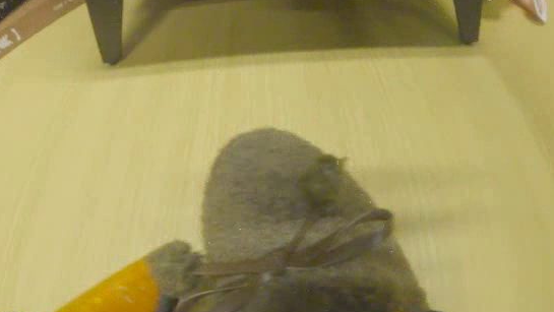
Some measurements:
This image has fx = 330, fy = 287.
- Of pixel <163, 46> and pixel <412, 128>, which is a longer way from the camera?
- I think pixel <163, 46>.
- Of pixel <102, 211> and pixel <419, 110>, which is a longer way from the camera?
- I think pixel <419, 110>.
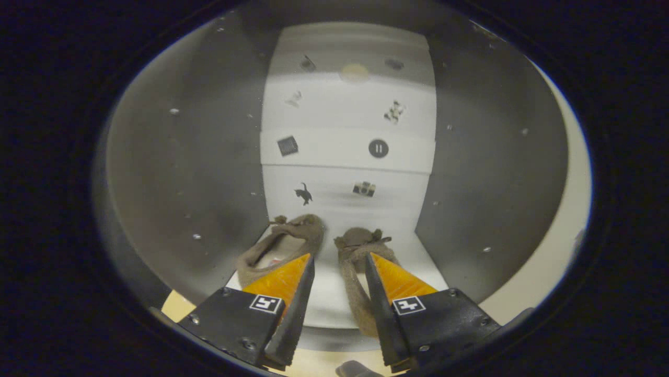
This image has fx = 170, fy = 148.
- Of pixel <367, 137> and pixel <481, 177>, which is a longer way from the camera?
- I think pixel <367, 137>.
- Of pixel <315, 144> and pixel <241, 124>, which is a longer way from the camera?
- I think pixel <315, 144>.
